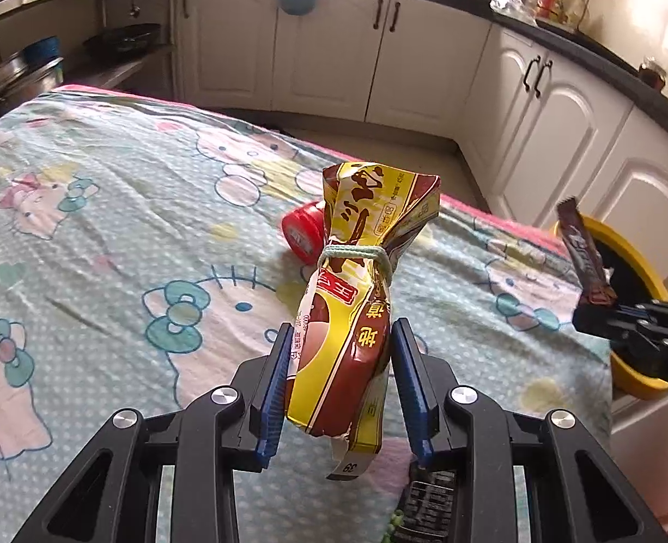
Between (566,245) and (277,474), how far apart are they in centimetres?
19.8

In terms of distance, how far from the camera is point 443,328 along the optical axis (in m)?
0.19

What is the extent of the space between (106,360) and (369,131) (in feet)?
4.78

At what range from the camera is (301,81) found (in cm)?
122.2

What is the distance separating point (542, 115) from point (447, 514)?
1.00 m

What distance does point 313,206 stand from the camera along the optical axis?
195mm

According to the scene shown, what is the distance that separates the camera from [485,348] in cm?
18.0

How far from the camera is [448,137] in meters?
1.39

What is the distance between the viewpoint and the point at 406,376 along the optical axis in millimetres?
93

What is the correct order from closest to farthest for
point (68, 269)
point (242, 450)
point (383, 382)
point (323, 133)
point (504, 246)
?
1. point (242, 450)
2. point (383, 382)
3. point (68, 269)
4. point (504, 246)
5. point (323, 133)

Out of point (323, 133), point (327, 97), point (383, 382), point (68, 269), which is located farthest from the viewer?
point (323, 133)

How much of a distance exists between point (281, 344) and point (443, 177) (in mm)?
1371

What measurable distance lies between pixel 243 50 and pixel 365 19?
19.83 inches

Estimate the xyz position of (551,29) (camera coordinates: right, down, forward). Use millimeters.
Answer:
(699, -763, 692)

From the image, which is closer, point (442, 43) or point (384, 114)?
point (442, 43)

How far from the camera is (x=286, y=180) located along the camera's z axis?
24.6 cm

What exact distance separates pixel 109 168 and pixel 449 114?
1.41m

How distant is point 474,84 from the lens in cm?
116.6

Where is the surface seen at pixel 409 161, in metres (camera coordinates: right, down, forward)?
(0.325, -0.471, 1.368)

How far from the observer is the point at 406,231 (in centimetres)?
13.4

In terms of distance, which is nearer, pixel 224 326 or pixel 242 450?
pixel 242 450

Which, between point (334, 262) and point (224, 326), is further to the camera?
point (224, 326)

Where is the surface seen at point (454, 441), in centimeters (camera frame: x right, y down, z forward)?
(2.8, 4.0, 6.8)
